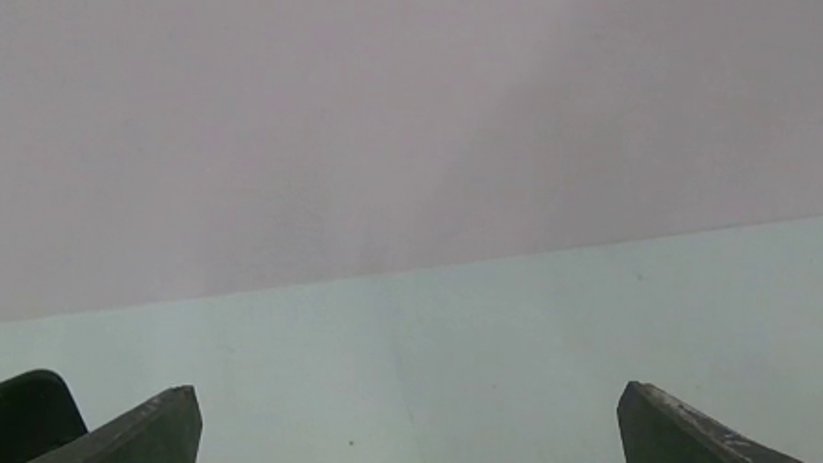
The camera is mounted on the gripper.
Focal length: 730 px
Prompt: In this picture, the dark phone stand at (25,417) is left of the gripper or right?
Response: Left

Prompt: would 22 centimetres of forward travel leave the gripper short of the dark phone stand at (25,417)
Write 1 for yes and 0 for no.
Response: 0

